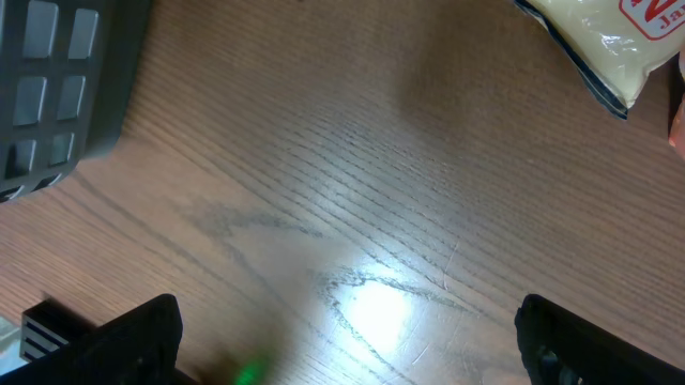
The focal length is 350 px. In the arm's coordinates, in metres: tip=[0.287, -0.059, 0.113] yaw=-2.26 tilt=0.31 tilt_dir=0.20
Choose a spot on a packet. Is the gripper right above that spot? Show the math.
Packet: at (619, 36)
Going straight down, the gripper lands at: (393, 196)
Error right in the picture ≈ 0.088 m
Error up in the picture ≈ 0.082 m
Picture right, in the arm's axes = (cos(yaw), sin(yaw)) = (cos(-2.26), sin(-2.26)) = (-0.636, -0.772)
Picture up, in the arm's axes = (-sin(yaw), cos(yaw)) = (0.772, -0.636)
Move = error right × picture right + error up × picture up = 0.088 × (-0.636, -0.772) + 0.082 × (0.772, -0.636) = (0.007, -0.120) m
Target = tip + move = (0.287, -0.059) + (0.007, -0.120) = (0.294, -0.179) m
Length of the move = √(0.007² + (-0.120)²) = 0.120 m
Lined up (within 0.02 m)? 0.120 ≥ 0.02, so no
